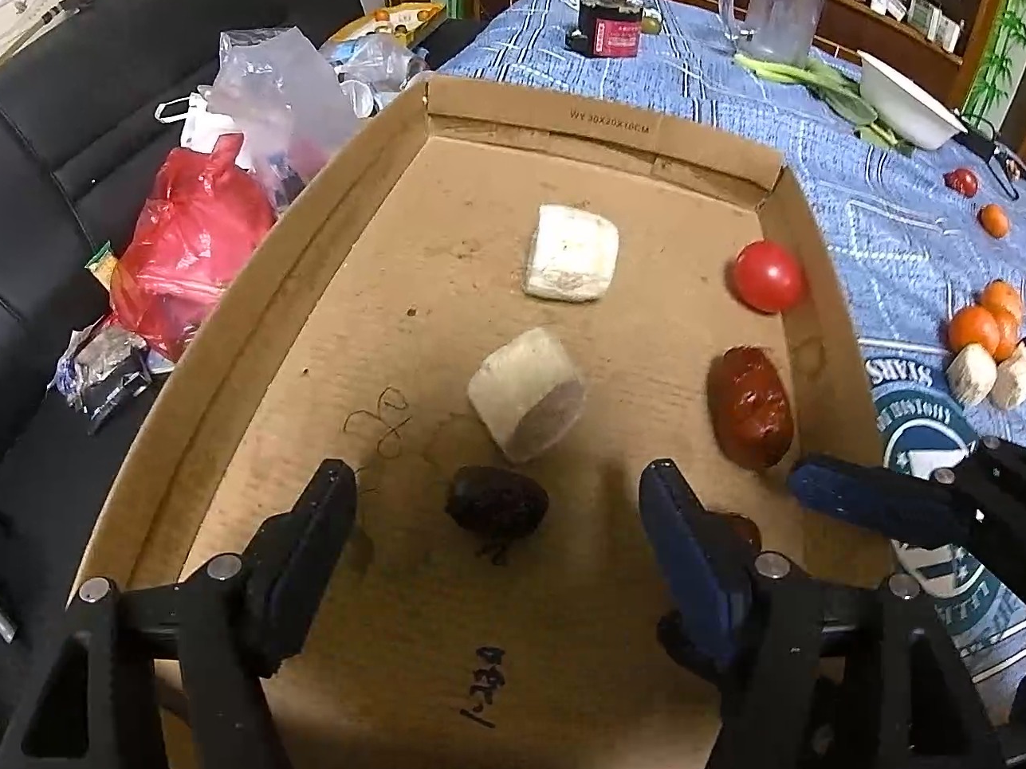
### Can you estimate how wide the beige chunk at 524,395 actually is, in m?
0.030 metres or so.

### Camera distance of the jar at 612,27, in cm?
35.1 centimetres, roughly.

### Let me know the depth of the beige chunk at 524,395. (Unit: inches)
Approximately 5.0 inches.

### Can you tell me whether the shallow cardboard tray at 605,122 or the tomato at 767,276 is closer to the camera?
The tomato sits closer.

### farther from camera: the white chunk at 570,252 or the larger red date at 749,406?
The white chunk is the more distant one.

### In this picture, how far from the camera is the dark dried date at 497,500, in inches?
Around 4.7 inches.

